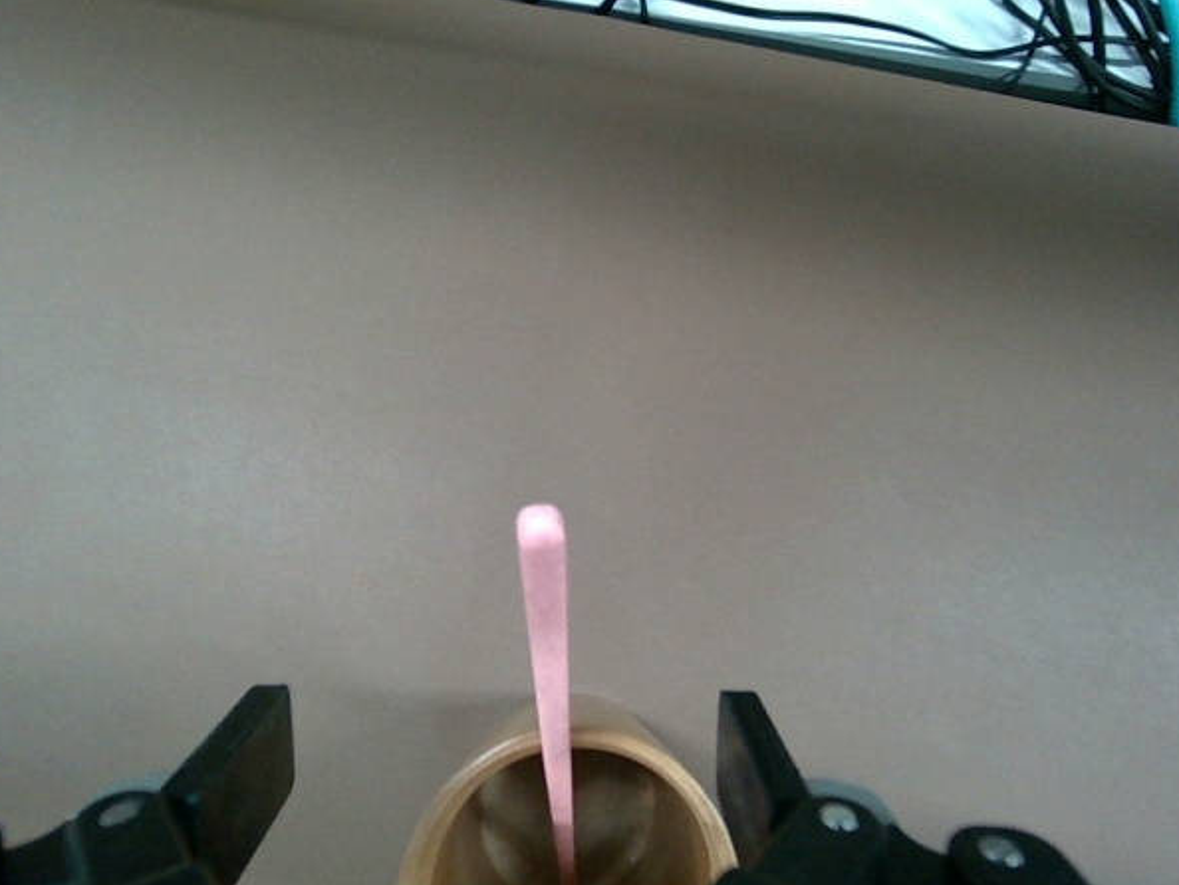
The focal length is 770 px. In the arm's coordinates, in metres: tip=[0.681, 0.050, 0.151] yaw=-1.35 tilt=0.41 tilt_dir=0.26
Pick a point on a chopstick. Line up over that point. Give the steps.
Chopstick: pixel (546, 647)
Spot straight below the gripper: (541, 686)
Gap right in the image ≈ 0.008 m
Gap up in the image ≈ 0.014 m
Image right, in the arm's axes = (cos(yaw), sin(yaw)) = (cos(-1.35), sin(-1.35)) = (0.219, -0.976)
Image up, in the arm's axes = (-sin(yaw), cos(yaw)) = (0.976, 0.219)
Move = gap right × image right + gap up × image up = 0.008 × (0.219, -0.976) + 0.014 × (0.976, 0.219) = (0.015, -0.005) m
Goal = tip + move = (0.681, 0.050) + (0.015, -0.005) = (0.696, 0.045) m
Distance to move = √(0.015² + (-0.005)²) = 0.016 m
Lined up before the move (within 0.02 m)? 0.016 < 0.02, so yes
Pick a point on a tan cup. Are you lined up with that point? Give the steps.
Tan cup: pixel (634, 830)
Spot straight below the gripper: (541, 686)
Gap right in the image ≈ 0.035 m
Gap up in the image ≈ -0.052 m
Image right, in the arm's axes = (cos(yaw), sin(yaw)) = (cos(-1.35), sin(-1.35)) = (0.219, -0.976)
Image up, in the arm's axes = (-sin(yaw), cos(yaw)) = (0.976, 0.219)
Move = gap right × image right + gap up × image up = 0.035 × (0.219, -0.976) + (-0.052) × (0.976, 0.219) = (-0.043, -0.046) m
Goal = tip + move = (0.681, 0.050) + (-0.043, -0.046) = (0.638, 0.004) m
Distance to move = √((-0.043)² + (-0.046)²) = 0.063 m
Lined up (within 0.02 m)? 0.063 ≥ 0.02, so no
